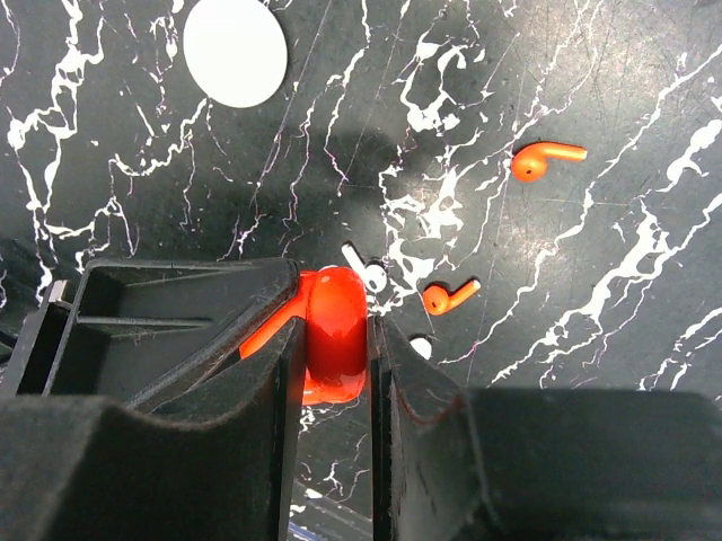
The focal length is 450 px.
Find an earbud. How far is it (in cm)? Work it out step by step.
Position in the image: (530, 160)
Edge pixels: (512, 171), (572, 145)
Apparent size = sqrt((572 - 512)**2 + (171 - 145)**2) = 65 px
Actual size ~ 2.9 cm
Depth = focal length * actual size / apparent size = 450 * 2.9 / 65 = 20.1 cm
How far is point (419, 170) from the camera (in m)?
0.228
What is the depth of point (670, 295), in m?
0.229
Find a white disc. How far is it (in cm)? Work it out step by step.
Position in the image: (234, 42)
Edge pixels: (185, 54), (287, 54)
Apparent size = 287 - 185 = 102 px
Actual size ~ 4.9 cm
Depth = focal length * actual size / apparent size = 450 * 4.9 / 102 = 21.6 cm
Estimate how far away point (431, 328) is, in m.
0.273
